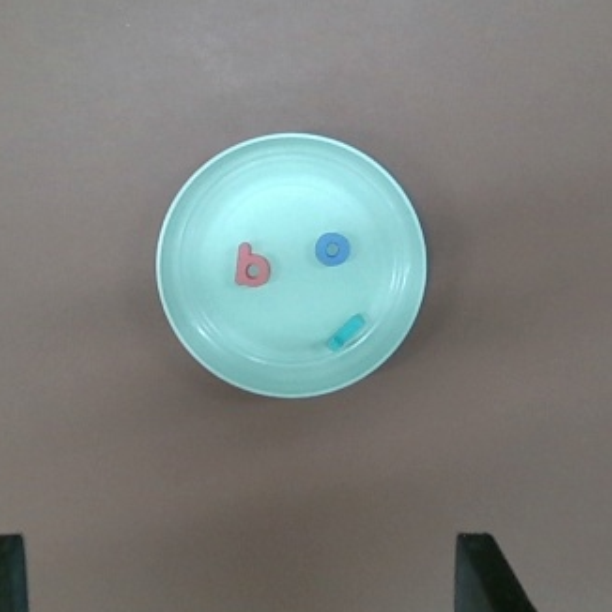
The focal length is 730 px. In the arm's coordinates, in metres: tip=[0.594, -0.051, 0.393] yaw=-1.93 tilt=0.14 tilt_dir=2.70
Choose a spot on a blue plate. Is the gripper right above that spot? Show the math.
Blue plate: at (290, 243)
Where the gripper would land: (281, 238)
Gap right in the picture ~ 0.006 m
Gap up in the picture ~ -0.003 m
Picture right, in the arm's axes = (cos(yaw), sin(yaw)) = (cos(-1.93), sin(-1.93)) = (-0.352, -0.936)
Picture up, in the arm's axes = (-sin(yaw), cos(yaw)) = (0.936, -0.352)
Move = gap right * picture right + gap up * picture up = 0.006 * (-0.352, -0.936) + (-0.003) * (0.936, -0.352) = (-0.005, -0.005) m
Goal = tip + move = (0.594, -0.051) + (-0.005, -0.005) = (0.589, -0.056) m
Length of the move = sqrt((-0.005)**2 + (-0.005)**2) = 0.007 m
Lined up (within 0.02 m)? 0.007 < 0.02, so yes
